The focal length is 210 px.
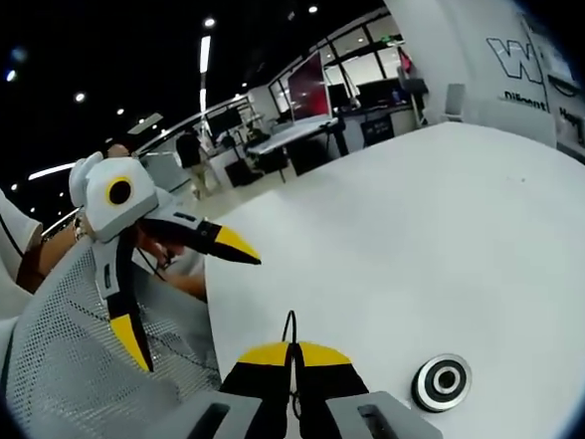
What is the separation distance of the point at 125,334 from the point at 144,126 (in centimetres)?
529.8

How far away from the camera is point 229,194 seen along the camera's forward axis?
3.528m

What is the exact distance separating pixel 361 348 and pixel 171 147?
568.2cm

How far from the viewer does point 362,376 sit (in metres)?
0.119

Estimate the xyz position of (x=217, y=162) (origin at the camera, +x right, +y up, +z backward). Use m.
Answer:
(-1.341, 1.037, -3.527)

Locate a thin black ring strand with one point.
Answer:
(292,328)

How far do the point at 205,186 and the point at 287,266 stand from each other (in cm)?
401.4

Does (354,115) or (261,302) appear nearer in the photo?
(261,302)

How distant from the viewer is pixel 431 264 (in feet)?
0.608

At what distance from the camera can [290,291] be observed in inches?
8.92

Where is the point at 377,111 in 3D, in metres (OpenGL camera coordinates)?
(0.831, 1.083, -1.774)

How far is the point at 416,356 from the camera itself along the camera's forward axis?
0.115m

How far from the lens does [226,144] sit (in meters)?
3.560

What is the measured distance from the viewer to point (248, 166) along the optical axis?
144.63 inches

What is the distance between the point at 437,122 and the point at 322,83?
196.6 centimetres

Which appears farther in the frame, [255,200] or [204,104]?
[204,104]

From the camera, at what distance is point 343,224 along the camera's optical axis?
0.305m
